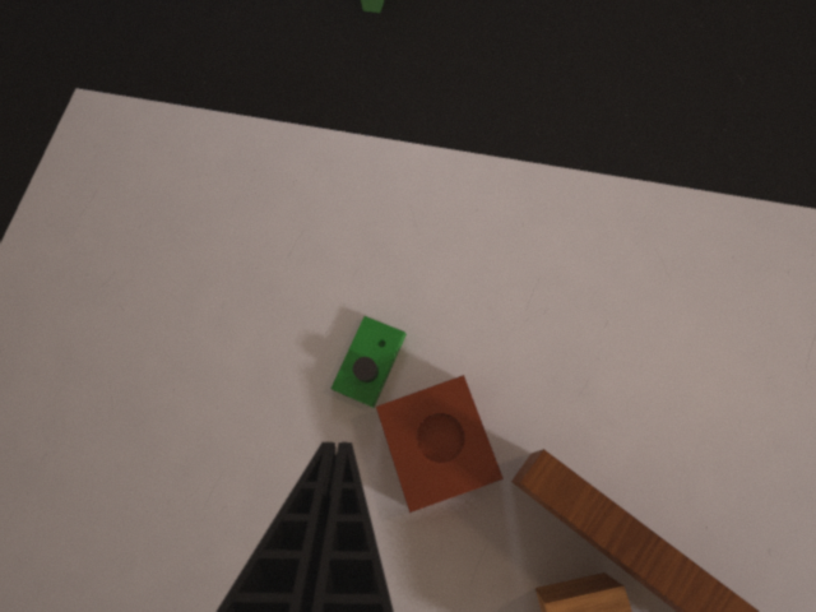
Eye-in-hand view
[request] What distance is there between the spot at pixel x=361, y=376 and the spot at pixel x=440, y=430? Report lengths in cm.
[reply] 9 cm.
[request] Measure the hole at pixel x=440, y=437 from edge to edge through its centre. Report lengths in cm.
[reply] 4 cm.
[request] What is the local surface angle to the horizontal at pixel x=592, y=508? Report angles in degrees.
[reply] 0 deg.
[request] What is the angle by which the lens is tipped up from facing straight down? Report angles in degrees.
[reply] 18 deg.
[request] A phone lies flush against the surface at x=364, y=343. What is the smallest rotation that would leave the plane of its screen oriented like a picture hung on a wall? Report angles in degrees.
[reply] 90 deg.
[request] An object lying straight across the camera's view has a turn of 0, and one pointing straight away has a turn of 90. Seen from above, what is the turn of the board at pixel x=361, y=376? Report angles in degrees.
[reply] 67 deg.
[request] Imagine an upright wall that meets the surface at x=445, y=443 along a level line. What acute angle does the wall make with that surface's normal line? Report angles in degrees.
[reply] 0 deg.
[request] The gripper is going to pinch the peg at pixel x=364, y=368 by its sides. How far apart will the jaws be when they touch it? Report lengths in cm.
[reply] 2 cm.
